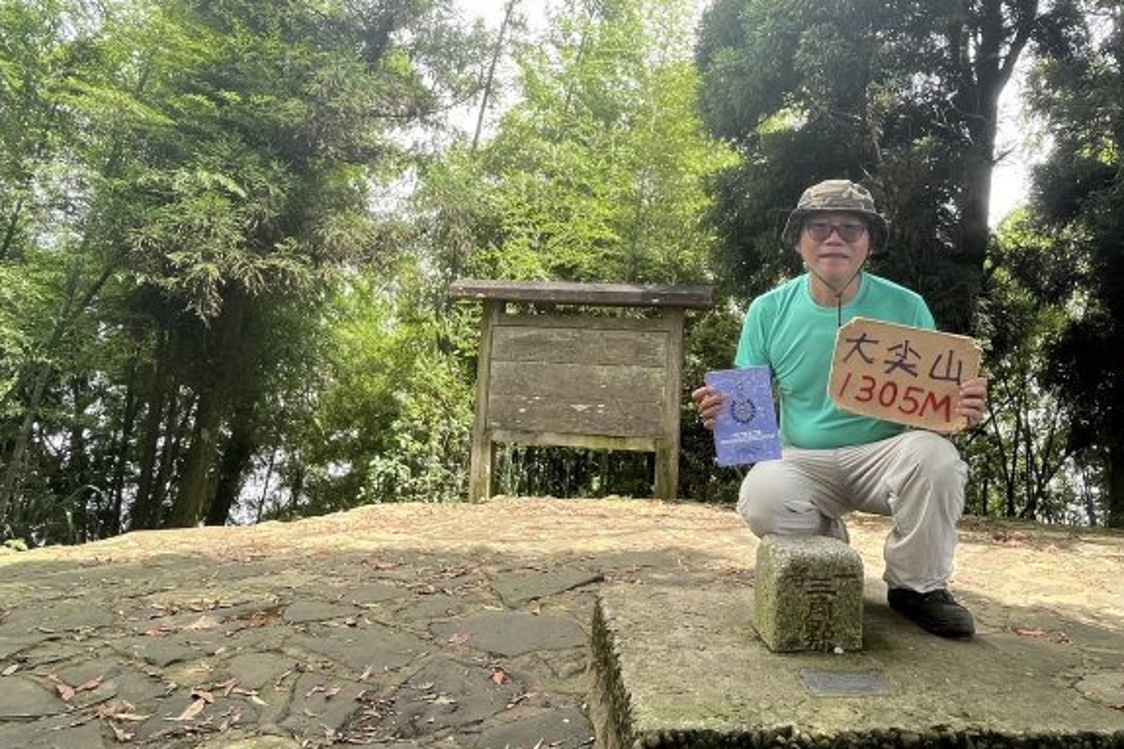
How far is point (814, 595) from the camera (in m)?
2.08
